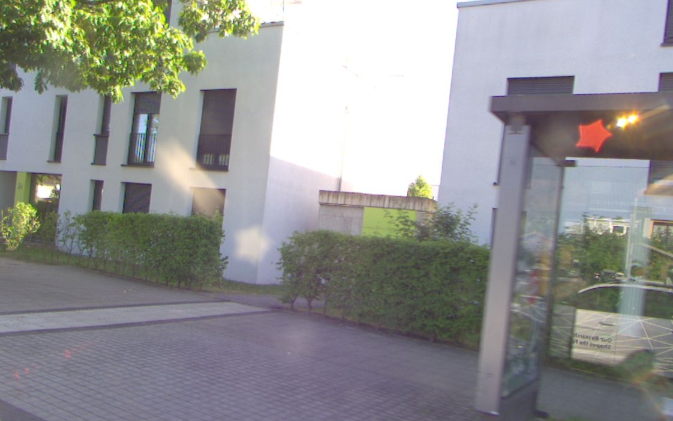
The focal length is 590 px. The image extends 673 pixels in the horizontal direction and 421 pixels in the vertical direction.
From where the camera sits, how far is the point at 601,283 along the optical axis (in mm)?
7416

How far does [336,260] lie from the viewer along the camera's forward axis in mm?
9463

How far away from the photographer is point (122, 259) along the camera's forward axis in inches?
491

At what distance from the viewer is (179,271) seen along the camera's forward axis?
11.2 m

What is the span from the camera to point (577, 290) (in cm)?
743

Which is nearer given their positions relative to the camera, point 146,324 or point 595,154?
point 595,154

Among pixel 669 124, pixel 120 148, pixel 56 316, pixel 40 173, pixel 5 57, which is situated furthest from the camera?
pixel 40 173

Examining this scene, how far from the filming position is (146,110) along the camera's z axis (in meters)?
19.3

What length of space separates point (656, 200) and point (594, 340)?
562cm

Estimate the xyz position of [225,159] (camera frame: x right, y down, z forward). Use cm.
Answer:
(-330, -145, 1766)

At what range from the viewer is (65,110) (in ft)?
68.8

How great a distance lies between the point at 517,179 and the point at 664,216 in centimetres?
955

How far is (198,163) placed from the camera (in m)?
18.0

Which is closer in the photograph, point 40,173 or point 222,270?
point 222,270

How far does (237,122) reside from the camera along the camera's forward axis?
56.5 feet

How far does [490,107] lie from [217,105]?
48.7 ft

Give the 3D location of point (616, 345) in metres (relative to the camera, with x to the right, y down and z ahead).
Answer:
(3.41, 1.59, 7.24)

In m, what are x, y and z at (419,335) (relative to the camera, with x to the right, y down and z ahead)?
(1.30, 1.89, 9.24)

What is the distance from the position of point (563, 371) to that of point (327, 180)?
1248 centimetres

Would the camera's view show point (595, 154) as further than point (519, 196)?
Yes

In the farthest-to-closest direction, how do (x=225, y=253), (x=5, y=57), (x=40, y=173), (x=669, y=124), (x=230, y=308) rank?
(x=40, y=173), (x=225, y=253), (x=5, y=57), (x=230, y=308), (x=669, y=124)

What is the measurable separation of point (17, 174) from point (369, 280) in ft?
59.3

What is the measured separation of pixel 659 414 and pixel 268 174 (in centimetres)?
1231
